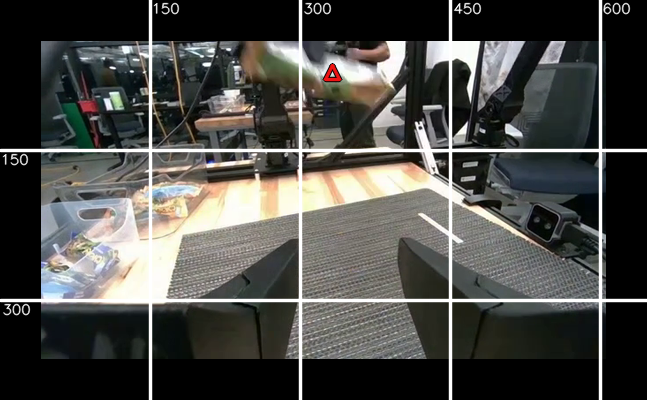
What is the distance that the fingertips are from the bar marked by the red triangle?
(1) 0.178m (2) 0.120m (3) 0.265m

(1)

